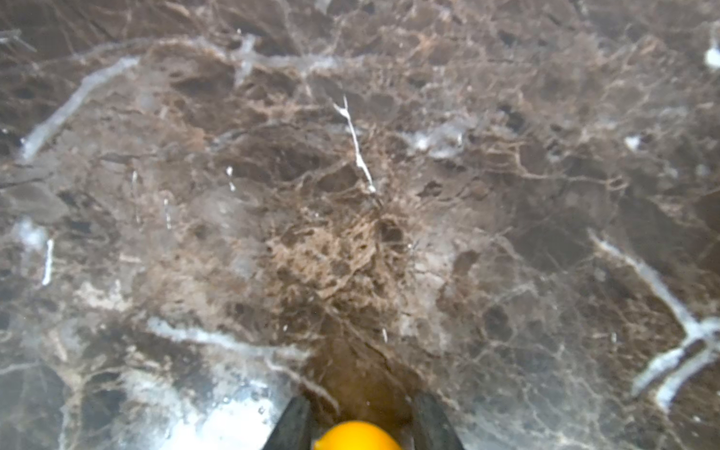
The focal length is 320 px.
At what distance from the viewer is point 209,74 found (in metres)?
0.09

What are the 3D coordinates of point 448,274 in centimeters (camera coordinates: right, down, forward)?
(2.6, 1.4, 9.5)

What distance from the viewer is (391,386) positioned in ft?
0.32

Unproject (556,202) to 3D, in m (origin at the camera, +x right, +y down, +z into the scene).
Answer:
(0.057, -0.006, 0.093)

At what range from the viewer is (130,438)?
3.86 inches

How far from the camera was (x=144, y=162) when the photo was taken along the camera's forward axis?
9.2 centimetres

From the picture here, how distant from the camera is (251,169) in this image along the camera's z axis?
3.62 inches

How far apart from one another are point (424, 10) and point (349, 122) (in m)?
0.04

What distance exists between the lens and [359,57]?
0.09m

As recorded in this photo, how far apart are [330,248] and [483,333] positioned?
52 millimetres

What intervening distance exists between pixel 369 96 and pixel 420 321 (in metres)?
0.06

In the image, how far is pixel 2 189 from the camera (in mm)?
92

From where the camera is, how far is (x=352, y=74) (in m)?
0.09

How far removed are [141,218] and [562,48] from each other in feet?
0.42

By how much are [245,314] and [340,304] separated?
2.8 cm

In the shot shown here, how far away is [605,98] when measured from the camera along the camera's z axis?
91 millimetres

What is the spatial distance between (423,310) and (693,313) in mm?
83

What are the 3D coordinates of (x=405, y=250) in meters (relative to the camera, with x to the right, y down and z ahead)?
(0.013, 0.007, 0.094)
